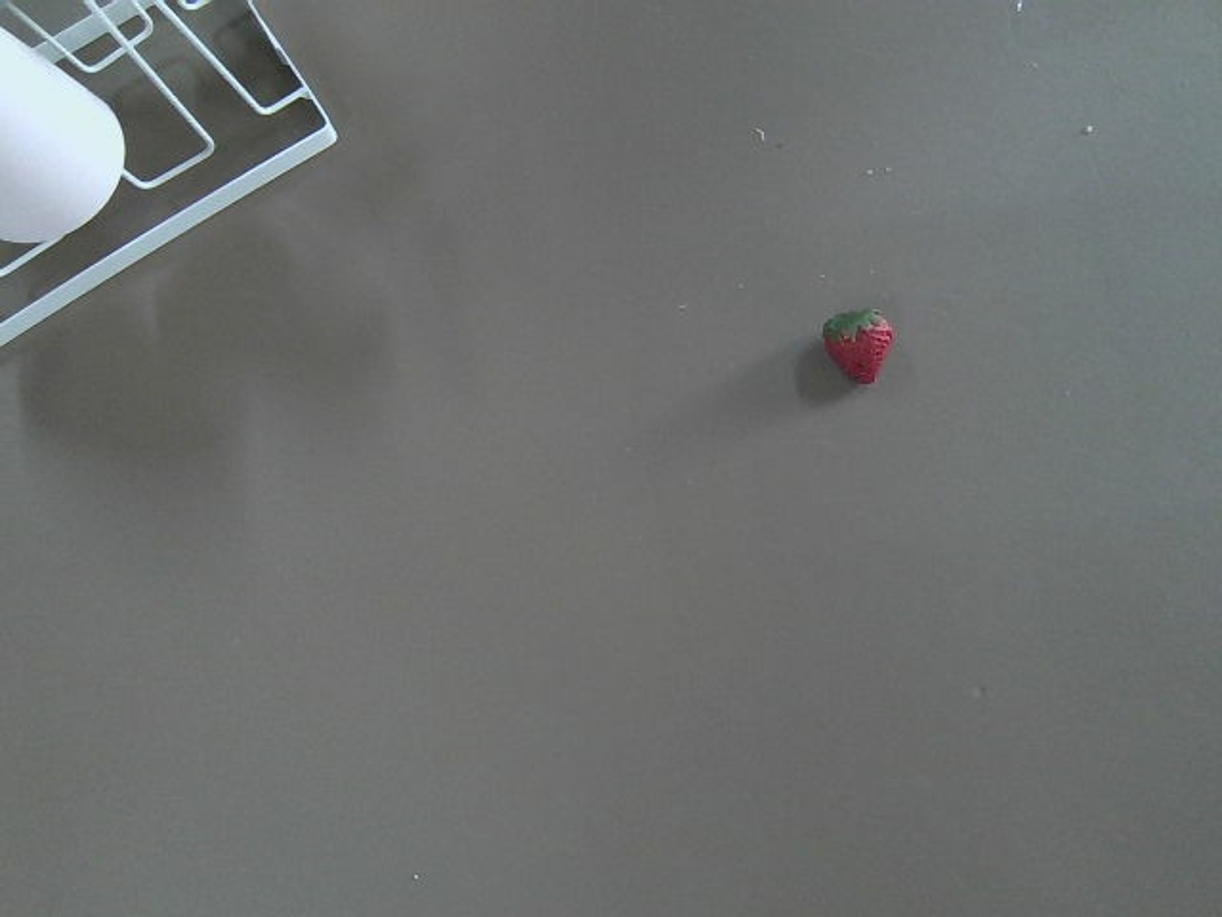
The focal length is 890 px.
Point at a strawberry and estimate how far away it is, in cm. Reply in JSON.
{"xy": [860, 339], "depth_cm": 42.3}
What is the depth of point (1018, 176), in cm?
46.8
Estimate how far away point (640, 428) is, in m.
0.442
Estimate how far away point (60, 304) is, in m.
0.451
